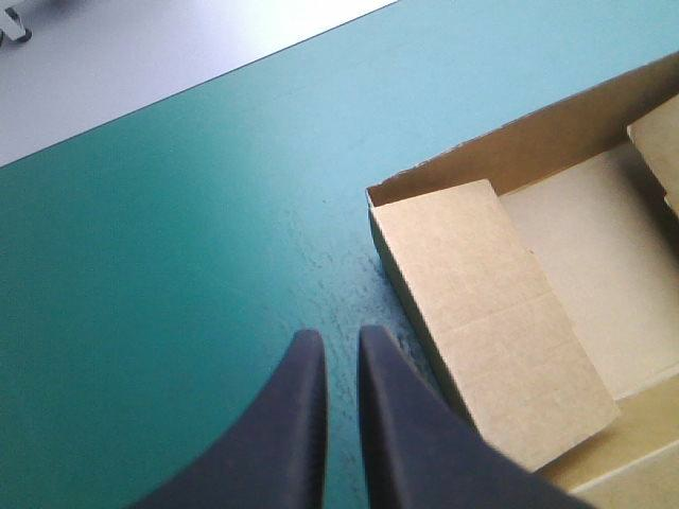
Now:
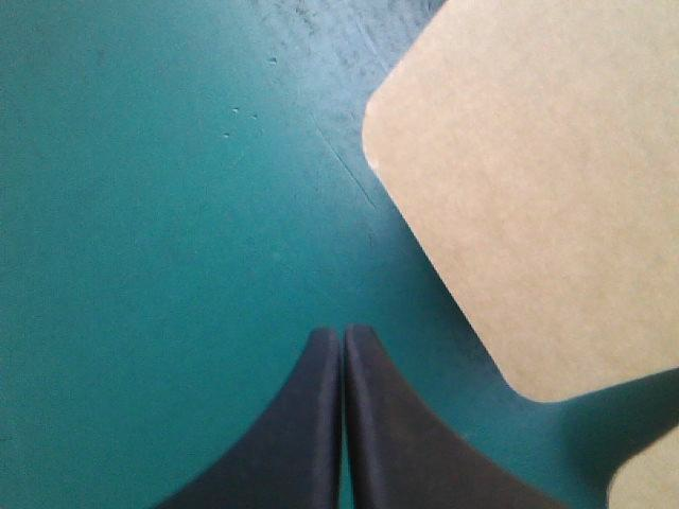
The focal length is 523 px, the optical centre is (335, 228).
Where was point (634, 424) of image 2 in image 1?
out of view
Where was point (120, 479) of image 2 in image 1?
out of view
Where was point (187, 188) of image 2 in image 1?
out of view
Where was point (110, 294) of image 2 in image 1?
out of view
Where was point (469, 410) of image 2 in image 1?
out of view
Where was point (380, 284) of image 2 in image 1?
out of view
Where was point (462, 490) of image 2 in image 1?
on the gripper
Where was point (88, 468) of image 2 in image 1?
out of view
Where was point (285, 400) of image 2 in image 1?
on the gripper
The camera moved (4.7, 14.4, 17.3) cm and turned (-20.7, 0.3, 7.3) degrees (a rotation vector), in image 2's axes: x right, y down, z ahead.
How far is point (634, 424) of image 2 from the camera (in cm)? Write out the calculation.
Match in image 1: out of view, so can't triangulate
Estimated depth ~ 23.1 cm
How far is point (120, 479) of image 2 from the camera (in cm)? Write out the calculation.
Match in image 1: out of view, so can't triangulate
Estimated depth ~ 27.2 cm
